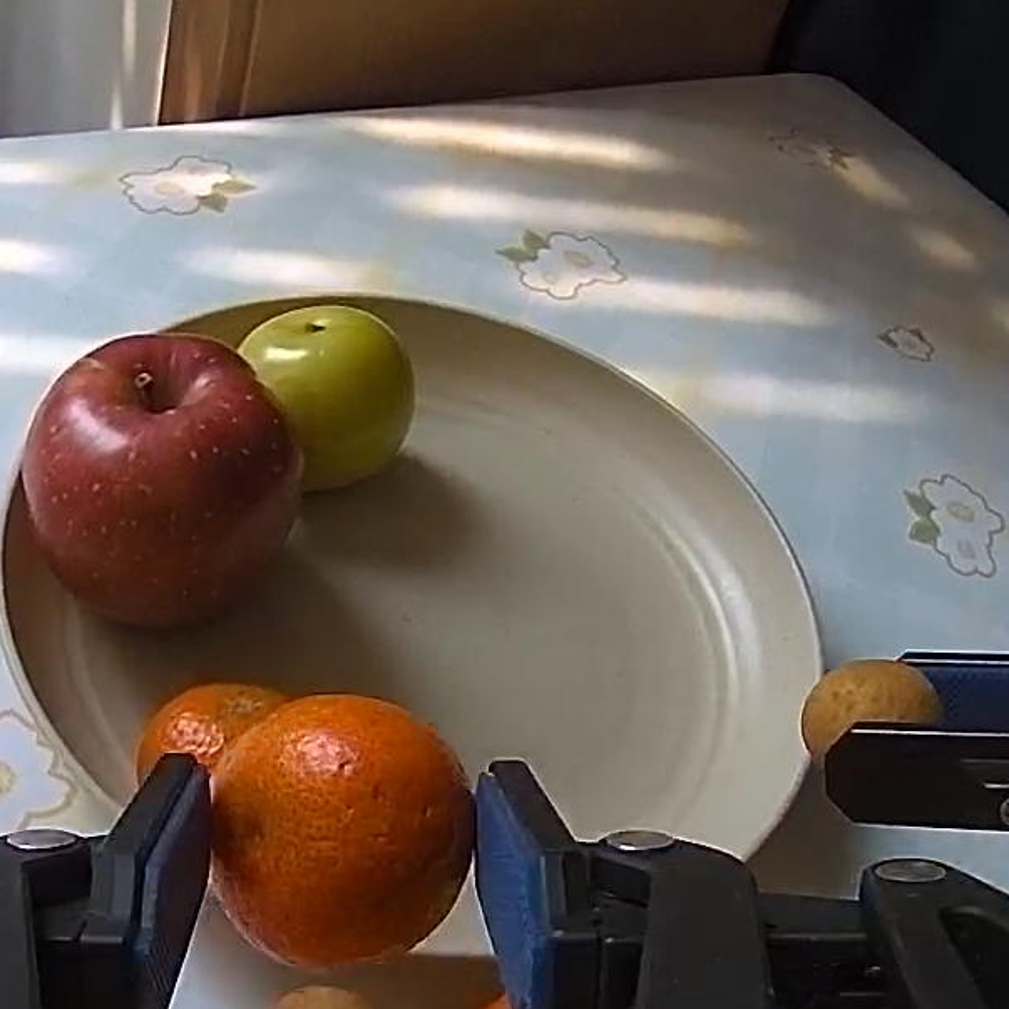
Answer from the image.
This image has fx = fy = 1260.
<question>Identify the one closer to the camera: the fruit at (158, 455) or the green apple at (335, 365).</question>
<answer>the fruit</answer>
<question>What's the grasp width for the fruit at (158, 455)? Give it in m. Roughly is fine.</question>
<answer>0.06 meters</answer>
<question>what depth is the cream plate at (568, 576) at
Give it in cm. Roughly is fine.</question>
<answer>33 centimeters</answer>
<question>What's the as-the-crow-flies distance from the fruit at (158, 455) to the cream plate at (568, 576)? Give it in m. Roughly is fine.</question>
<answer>0.13 meters</answer>
